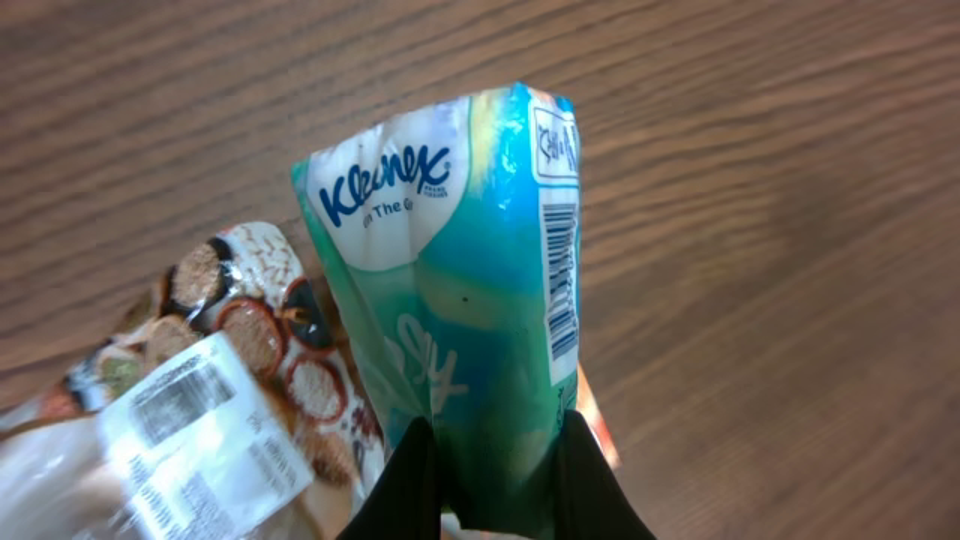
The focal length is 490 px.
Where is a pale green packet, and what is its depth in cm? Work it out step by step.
Position in the image: (438, 197)
Edge pixels: (420, 110), (548, 481)
Apparent size = √((548 - 420)² + (481 - 110)²) = 392 px
Real size ≈ 6.6 cm
Distance from the camera = focal length × real size / apparent size = 490 × 6.6 / 392 = 8.2 cm
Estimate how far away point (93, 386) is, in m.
0.129
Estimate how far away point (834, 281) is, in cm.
21.2
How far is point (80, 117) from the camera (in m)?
0.150
